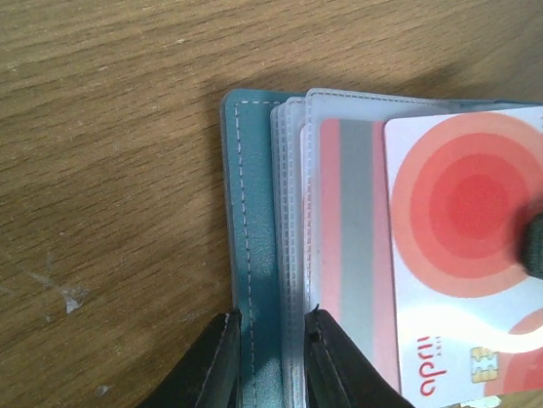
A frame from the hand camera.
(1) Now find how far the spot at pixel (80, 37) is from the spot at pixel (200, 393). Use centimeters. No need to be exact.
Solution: 8 cm
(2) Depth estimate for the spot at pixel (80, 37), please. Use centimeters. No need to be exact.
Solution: 8 cm
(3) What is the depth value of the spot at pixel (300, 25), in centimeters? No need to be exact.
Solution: 11 cm
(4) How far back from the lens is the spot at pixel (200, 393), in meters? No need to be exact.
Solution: 0.06 m
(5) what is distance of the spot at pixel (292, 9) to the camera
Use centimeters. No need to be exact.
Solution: 11 cm
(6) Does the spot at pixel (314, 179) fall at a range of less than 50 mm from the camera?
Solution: No
